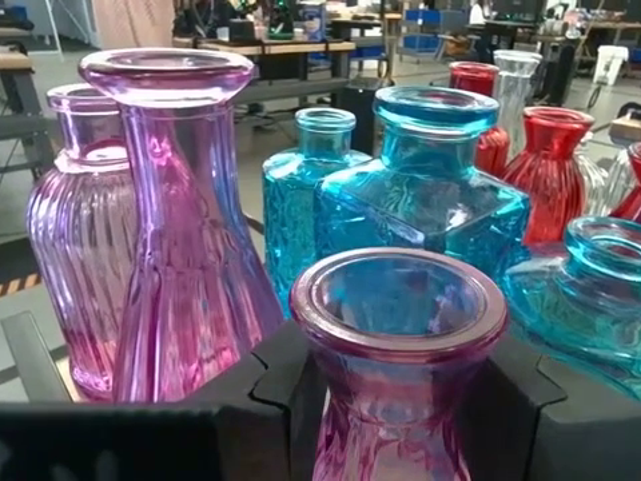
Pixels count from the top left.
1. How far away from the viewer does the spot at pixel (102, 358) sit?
Roughly 17.7 cm.
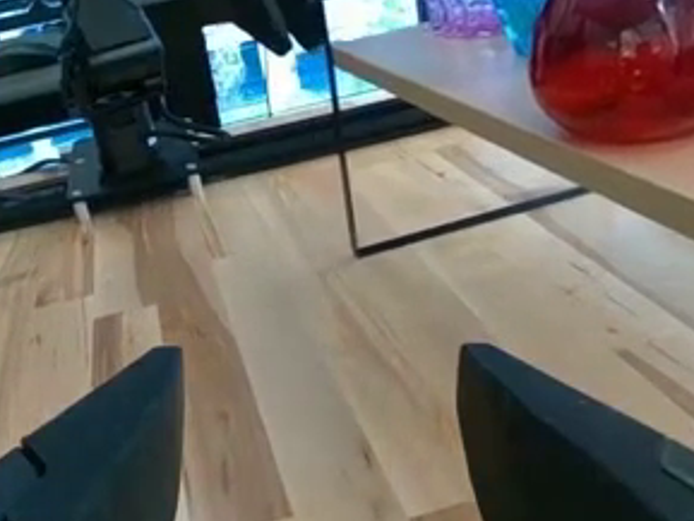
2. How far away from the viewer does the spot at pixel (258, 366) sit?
Roughly 44.2 cm.
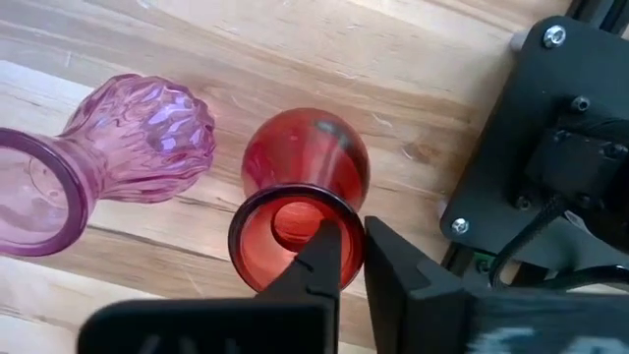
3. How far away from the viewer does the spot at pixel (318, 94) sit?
Roughly 18.6 cm.
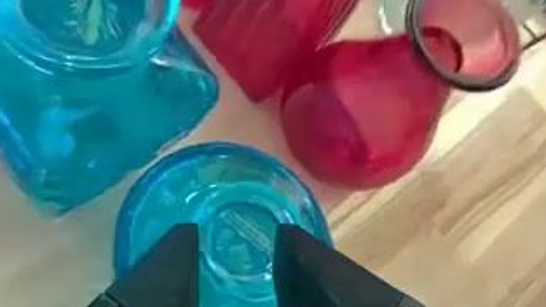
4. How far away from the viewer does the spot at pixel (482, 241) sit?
Roughly 48.0 cm.
